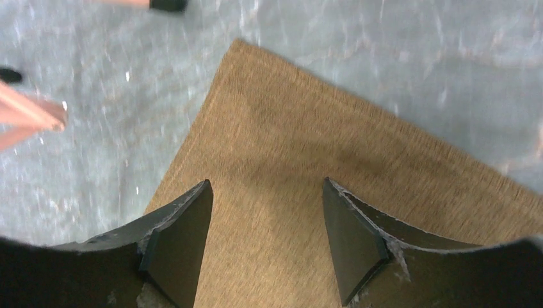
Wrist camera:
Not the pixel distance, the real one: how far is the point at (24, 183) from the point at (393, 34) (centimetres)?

39.5

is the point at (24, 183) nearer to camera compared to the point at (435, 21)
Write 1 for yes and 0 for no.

0

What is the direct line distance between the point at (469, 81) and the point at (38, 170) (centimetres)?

38.8

